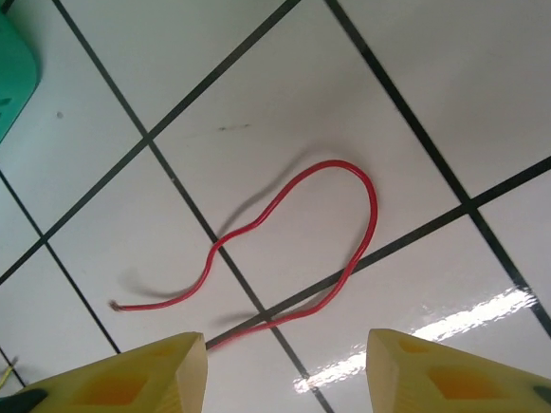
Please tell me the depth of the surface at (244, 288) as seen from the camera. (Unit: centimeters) 17.7 cm
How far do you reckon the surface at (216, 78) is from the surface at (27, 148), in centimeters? 12.5 cm
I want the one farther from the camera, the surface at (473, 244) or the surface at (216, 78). the surface at (216, 78)
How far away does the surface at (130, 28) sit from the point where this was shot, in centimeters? 16.8 cm
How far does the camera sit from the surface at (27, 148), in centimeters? 20.7 cm
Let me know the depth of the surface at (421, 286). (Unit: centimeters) 14.8 cm
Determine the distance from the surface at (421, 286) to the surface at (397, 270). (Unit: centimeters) 1.1 cm
